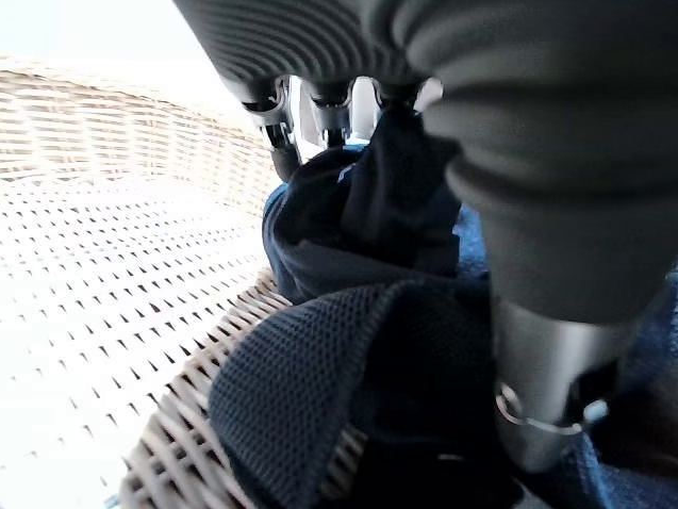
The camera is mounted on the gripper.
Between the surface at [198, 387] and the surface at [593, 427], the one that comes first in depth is the surface at [593, 427].
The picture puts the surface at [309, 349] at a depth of 7.8 cm.
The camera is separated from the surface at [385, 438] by 9.2 cm.
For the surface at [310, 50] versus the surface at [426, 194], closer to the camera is the surface at [310, 50].
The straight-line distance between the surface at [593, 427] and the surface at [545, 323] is 5.2 cm.
